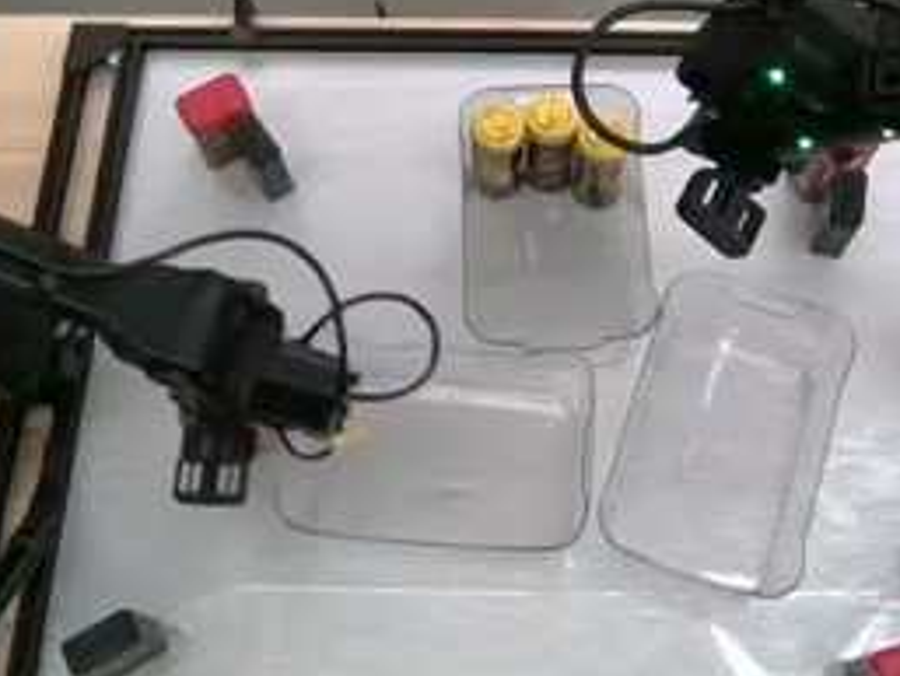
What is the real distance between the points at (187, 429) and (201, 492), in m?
0.065
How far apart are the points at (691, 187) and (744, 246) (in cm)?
4.9
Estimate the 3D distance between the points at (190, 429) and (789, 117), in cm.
53.7
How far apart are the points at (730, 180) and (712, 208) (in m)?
0.023
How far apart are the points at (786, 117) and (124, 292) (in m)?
0.425
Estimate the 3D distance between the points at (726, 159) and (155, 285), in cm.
37.2
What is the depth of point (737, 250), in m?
0.685
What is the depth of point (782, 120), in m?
0.670
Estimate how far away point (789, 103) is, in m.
0.653
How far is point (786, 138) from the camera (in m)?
0.675
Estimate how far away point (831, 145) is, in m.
0.657
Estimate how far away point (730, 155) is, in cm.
70.0
